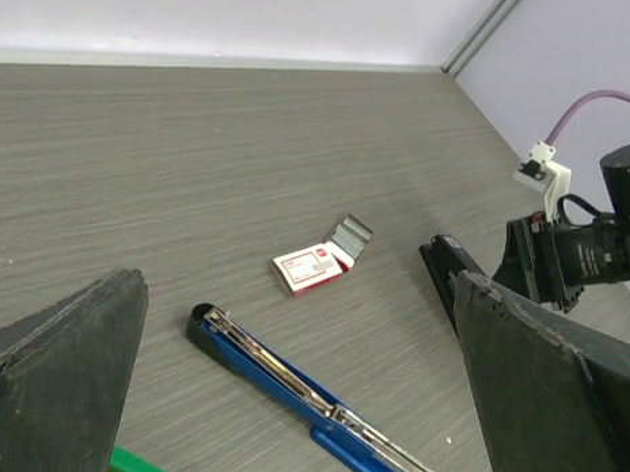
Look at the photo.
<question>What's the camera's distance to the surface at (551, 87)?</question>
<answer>0.927 m</answer>
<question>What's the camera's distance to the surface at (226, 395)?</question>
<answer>0.428 m</answer>
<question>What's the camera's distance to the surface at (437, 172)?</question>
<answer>0.782 m</answer>
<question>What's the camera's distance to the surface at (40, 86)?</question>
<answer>0.523 m</answer>
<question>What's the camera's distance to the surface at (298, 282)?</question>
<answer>0.515 m</answer>
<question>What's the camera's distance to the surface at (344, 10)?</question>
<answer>0.775 m</answer>
